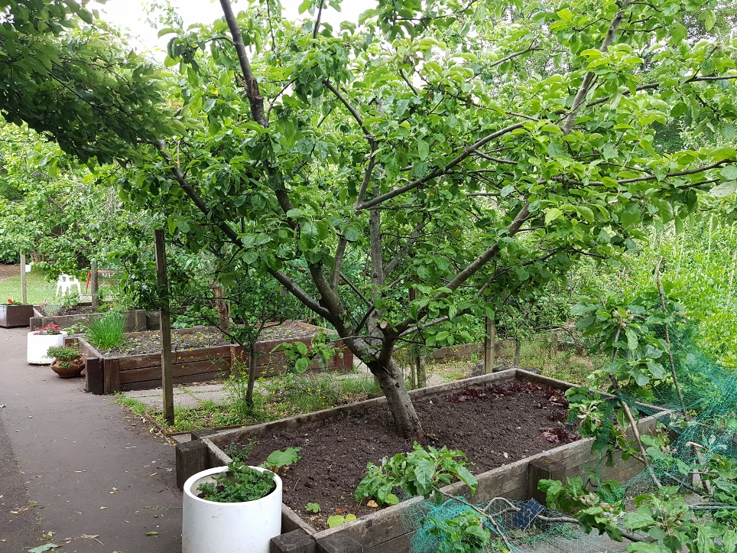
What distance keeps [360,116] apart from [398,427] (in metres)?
2.46

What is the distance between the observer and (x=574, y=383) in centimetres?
675

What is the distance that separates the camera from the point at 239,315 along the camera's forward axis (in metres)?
5.84

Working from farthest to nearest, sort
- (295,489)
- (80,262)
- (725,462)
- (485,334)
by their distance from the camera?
(80,262) → (485,334) → (295,489) → (725,462)

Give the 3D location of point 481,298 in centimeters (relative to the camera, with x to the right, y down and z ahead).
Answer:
(77, 15, 385)

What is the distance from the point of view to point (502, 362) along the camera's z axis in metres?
8.42

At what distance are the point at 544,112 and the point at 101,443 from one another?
4800 mm

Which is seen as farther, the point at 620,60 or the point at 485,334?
the point at 485,334

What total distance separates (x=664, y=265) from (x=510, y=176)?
3.81 m

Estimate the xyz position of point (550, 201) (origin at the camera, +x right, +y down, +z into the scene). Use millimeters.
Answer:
(890, -366, 2746)

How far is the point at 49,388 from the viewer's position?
23.7 ft

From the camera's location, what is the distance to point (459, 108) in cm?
363

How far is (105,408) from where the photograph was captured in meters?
6.40

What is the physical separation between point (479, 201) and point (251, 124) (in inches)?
176

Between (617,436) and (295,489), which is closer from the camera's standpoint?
(617,436)

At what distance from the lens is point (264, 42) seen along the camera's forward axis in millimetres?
3830

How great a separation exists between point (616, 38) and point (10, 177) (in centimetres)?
996

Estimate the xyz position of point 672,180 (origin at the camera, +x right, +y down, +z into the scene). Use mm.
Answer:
(1362, -432, 2518)

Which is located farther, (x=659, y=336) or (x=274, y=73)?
(x=659, y=336)

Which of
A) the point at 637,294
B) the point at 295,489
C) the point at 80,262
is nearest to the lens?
the point at 295,489

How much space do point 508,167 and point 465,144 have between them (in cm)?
35

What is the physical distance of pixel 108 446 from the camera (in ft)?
17.2

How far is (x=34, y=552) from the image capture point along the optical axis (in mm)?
3394
